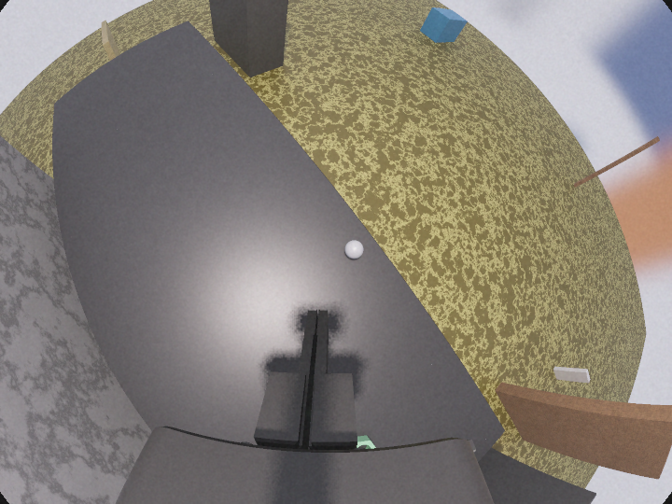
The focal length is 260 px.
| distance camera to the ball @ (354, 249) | 39.0 centimeters |
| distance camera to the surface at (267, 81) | 143.3 centimeters |
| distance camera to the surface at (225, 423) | 31.6 centimeters |
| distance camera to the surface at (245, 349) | 35.2 centimeters |
